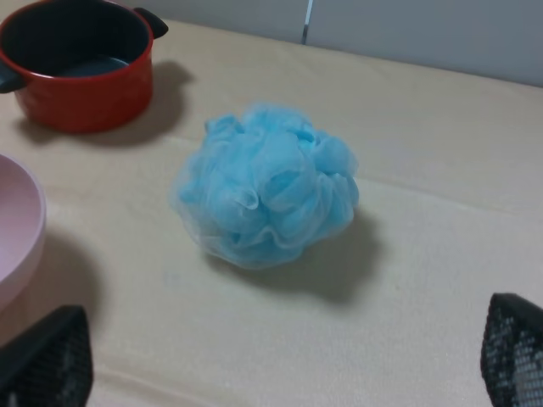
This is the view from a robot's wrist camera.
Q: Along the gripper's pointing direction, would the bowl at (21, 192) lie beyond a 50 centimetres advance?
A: no
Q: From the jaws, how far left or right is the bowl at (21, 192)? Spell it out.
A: left by nineteen centimetres
